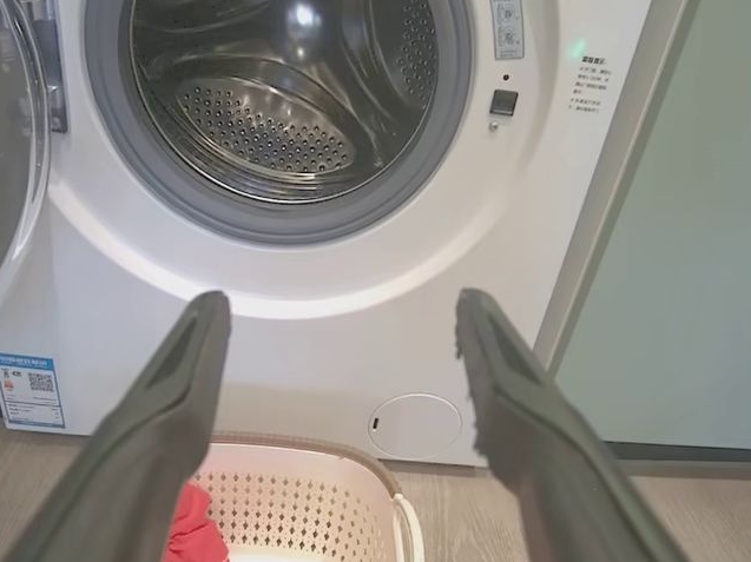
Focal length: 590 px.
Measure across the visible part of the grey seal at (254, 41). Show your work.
Physical span ≈ 33.0 cm
Edge pixels: (84, 41), (473, 41)
Apparent span = 473 − 84 = 389 px
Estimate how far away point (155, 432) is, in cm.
7.8
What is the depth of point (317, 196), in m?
0.567
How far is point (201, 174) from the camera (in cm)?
55.5
